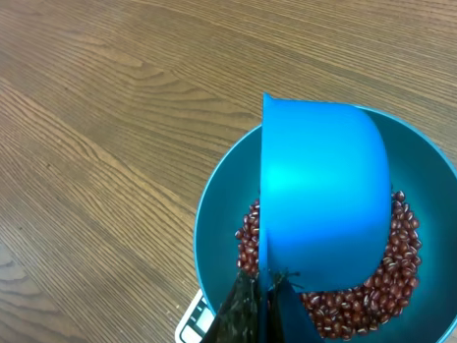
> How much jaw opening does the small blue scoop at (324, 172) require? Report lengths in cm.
4.6 cm.
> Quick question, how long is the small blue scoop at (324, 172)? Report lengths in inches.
2.9 in.
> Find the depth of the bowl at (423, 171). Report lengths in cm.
20.9 cm.
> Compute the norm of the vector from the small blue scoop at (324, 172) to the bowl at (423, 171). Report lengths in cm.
13.2 cm.
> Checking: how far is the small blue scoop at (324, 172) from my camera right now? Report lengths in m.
0.106 m.
